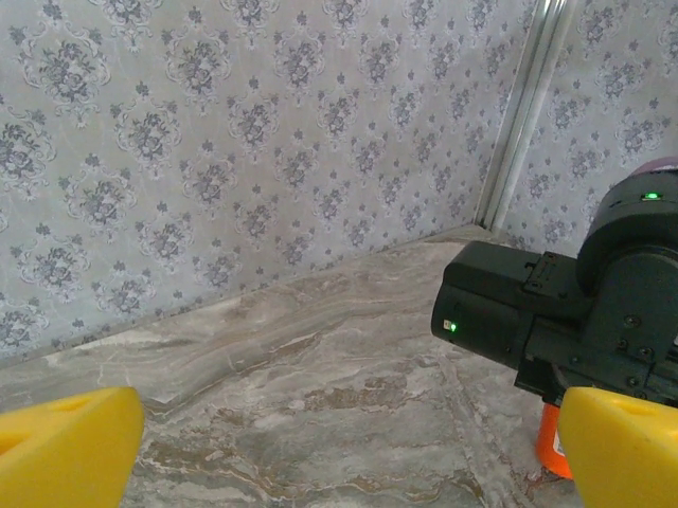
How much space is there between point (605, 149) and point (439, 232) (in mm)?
302

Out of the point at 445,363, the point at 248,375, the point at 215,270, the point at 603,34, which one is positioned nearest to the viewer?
the point at 248,375

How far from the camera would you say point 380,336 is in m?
0.537

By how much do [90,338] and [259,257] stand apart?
23.1 centimetres

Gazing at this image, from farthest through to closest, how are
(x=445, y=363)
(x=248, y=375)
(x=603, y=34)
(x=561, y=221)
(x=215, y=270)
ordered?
(x=561, y=221)
(x=603, y=34)
(x=215, y=270)
(x=445, y=363)
(x=248, y=375)

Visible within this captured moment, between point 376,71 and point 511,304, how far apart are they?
409mm

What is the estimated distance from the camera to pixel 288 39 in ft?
1.510

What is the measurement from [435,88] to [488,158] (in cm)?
21.8

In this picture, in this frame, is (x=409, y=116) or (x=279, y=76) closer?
(x=279, y=76)

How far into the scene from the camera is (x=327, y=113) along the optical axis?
0.536 metres

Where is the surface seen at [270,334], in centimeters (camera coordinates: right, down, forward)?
(-9.2, 10.1, 52.3)

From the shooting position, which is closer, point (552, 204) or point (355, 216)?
point (355, 216)

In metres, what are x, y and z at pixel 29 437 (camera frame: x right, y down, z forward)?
(-0.050, 0.029, 0.066)

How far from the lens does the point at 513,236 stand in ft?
2.710

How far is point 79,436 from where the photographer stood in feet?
0.236

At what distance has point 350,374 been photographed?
48.1 centimetres

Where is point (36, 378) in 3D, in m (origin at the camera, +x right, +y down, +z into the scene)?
(-0.329, 0.133, 0.440)

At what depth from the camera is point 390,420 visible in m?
0.435

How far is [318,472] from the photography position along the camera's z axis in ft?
1.258

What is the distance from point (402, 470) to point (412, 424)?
2.05 inches

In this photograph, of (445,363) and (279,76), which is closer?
(279,76)

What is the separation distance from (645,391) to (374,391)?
300 millimetres

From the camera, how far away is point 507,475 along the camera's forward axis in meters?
0.396
